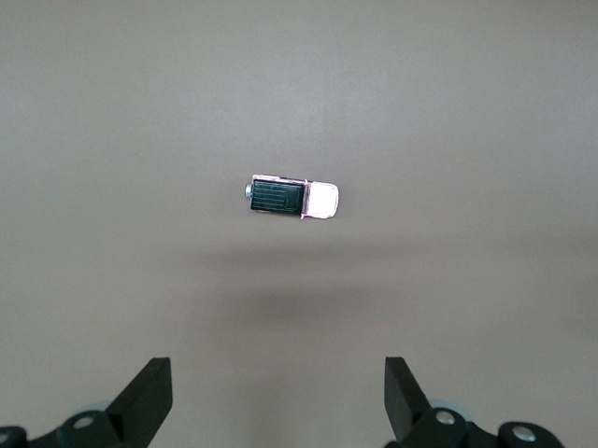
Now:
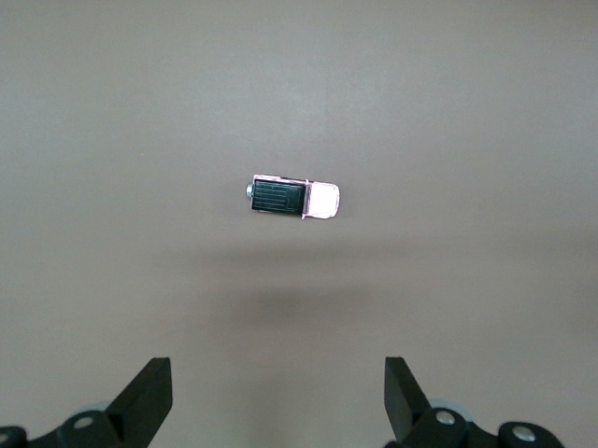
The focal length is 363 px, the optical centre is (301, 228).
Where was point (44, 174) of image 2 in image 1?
[43, 174]
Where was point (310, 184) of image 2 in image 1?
[309, 184]
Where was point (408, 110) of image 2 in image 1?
[407, 110]
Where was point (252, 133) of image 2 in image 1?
[251, 132]
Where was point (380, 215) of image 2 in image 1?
[379, 214]
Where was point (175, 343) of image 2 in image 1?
[175, 342]
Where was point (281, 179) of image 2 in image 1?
[280, 179]
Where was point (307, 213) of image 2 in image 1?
[306, 213]
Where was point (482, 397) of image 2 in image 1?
[482, 396]
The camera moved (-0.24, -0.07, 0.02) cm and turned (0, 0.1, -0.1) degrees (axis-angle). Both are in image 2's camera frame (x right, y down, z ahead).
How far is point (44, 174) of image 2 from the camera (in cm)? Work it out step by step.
Same point in image 1: (43, 174)
Lens distortion: small
With the camera's turn undone = (43, 174) rotated by (0, -0.1, 0.1) degrees = (42, 173)
Disparity in x = 42 - 44 = -2 px, too small to triangulate
Depth by eye: about 53.5 cm
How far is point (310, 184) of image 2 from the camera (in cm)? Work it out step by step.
Same point in image 1: (309, 184)
Lens distortion: small
With the camera's turn undone = (309, 184) rotated by (0, -0.1, 0.1) degrees = (308, 184)
Disparity in x = 308 - 310 = -2 px, too small to triangulate
Depth by eye: about 50.9 cm
